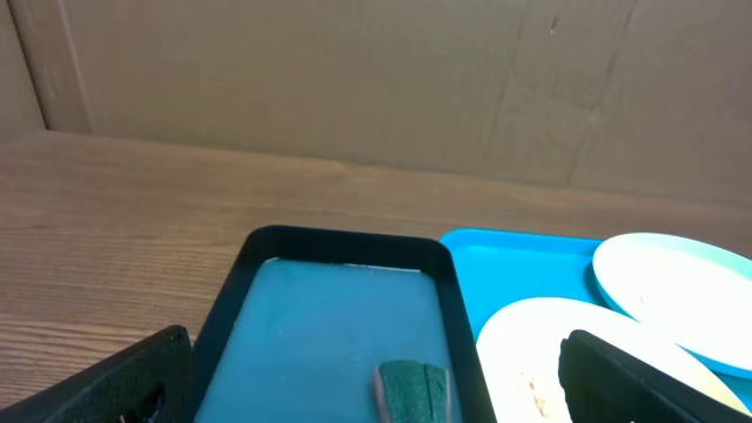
For the plate seen at (529, 327) and the sponge, which is closer to the gripper's fingertips? Format: JSON
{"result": "sponge"}
Moving the tray seen at (337, 303) toward the sponge: up or down, as seen in the picture? Format: JSON
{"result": "down"}
Would moving right or moving left take the gripper away from the tray seen at (337, 303)? Format: JSON
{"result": "right"}
